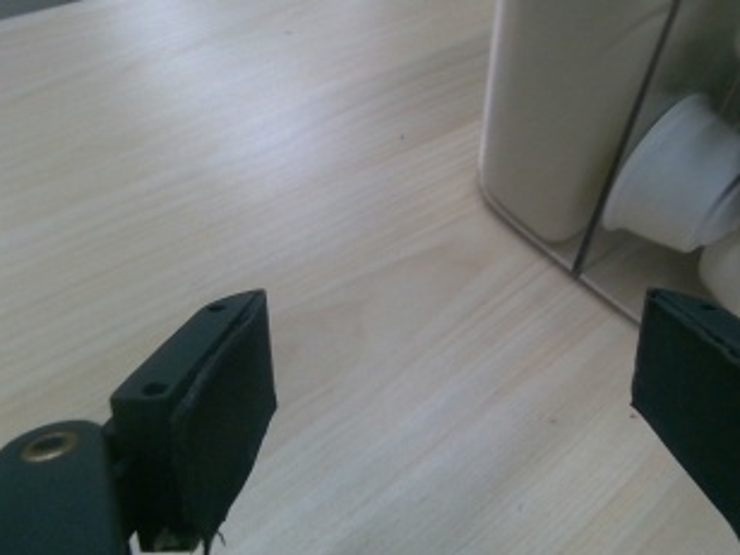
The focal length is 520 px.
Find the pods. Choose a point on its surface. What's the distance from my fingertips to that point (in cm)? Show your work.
Where the fingertips would meet: at (448, 323), depth ≈ 11.4 cm
Pods: at (676, 174), depth ≈ 15.9 cm
Ahead = object depth - fingertip depth = 15.9 - 11.4 = 4.5 cm
Right of the fingertips ≈ 7.4 cm
Down from the fingertips ≈ -4.3 cm
Total distance = √(ahead² + right² + down²) = √(4.5² + 7.4² + (-4.3)²) = 9.7 cm
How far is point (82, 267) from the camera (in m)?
0.215
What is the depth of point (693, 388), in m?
0.081
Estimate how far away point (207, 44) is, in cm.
33.8
